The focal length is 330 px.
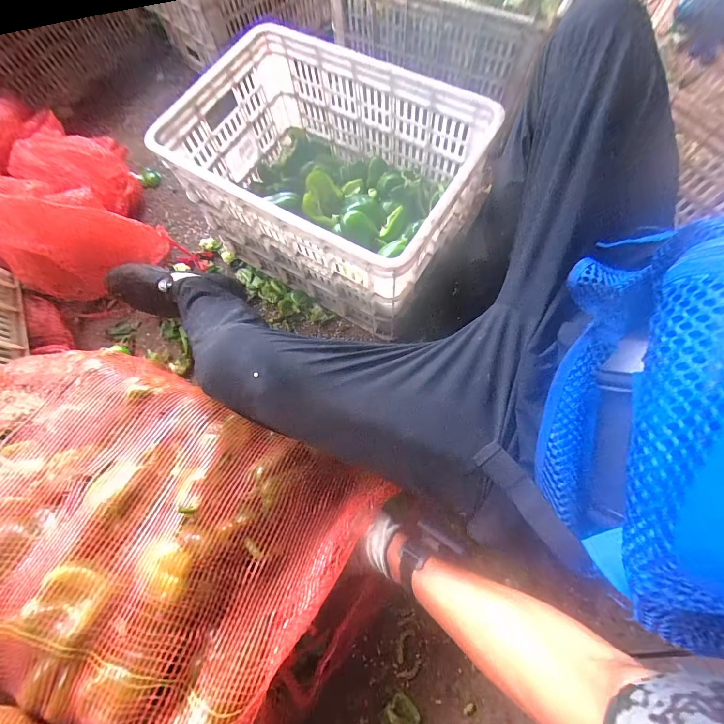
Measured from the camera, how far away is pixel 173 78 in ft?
3.19

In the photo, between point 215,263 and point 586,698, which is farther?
point 215,263

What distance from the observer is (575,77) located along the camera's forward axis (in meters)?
0.41

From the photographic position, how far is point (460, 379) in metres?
0.39

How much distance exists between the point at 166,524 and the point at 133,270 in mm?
543

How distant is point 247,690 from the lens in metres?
0.35

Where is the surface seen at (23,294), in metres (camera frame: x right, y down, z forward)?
(-0.777, -0.154, 0.764)

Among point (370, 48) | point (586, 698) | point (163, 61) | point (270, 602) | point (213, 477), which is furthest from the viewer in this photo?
point (163, 61)

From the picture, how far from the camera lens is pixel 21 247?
0.70 meters

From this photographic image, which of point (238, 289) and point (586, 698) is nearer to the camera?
point (586, 698)

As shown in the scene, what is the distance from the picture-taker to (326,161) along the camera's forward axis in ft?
2.33

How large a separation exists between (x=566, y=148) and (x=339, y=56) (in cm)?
40.8

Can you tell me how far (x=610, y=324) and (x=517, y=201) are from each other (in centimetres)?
25.9

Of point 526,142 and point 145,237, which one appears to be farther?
point 145,237

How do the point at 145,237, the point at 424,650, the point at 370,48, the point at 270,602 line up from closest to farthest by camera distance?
the point at 270,602
the point at 424,650
the point at 145,237
the point at 370,48

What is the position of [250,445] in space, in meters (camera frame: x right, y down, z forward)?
(-0.165, 0.124, 0.494)

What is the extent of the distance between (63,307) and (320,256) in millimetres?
668

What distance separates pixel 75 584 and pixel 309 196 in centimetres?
63.8

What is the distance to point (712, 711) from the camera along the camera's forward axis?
164mm

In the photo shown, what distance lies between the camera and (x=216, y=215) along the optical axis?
65.4 centimetres

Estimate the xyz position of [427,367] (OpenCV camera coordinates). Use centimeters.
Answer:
(7.9, 0.7, 39.9)

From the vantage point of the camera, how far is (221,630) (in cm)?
37.8

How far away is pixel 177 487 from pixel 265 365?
0.22 meters
